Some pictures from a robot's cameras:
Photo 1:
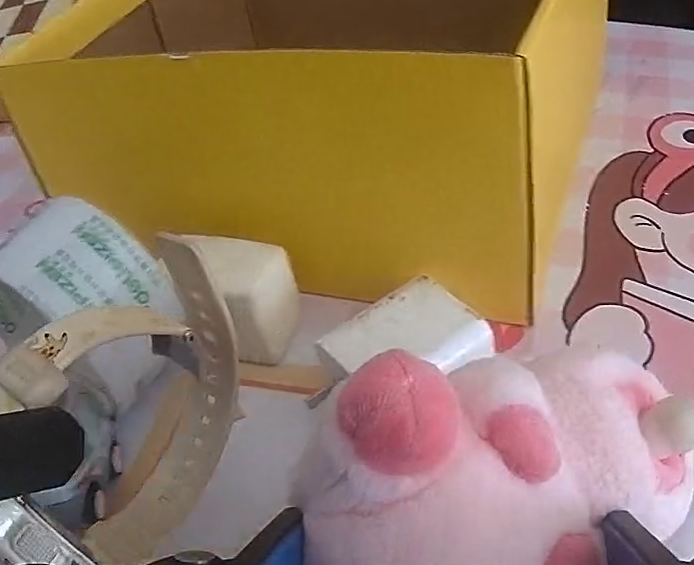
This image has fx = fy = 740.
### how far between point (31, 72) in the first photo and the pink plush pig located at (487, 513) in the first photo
27.0 cm

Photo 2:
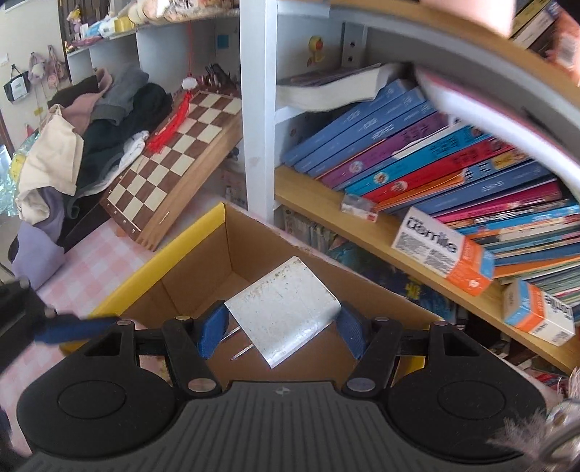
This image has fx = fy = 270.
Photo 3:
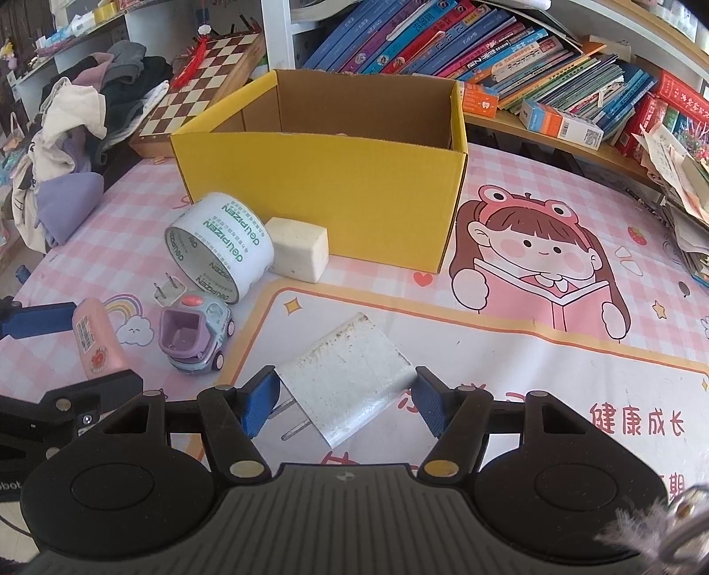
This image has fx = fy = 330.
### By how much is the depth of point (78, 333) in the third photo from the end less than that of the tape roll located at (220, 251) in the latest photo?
3.1 cm

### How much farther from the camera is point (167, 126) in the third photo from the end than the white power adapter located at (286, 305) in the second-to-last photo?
14.9 cm

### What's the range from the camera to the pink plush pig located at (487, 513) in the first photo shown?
12.1 cm

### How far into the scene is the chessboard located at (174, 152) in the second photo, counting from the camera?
37.6 cm

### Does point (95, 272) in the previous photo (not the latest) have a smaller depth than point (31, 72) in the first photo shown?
no

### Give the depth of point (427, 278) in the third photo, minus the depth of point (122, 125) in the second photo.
-13.5 cm

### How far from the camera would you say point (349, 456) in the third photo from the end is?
12.6 cm

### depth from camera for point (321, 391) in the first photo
27.0 cm

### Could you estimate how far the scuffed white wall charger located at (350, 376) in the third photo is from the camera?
12.9 cm

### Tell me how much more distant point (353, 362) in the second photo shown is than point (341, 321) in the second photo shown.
15.3 cm

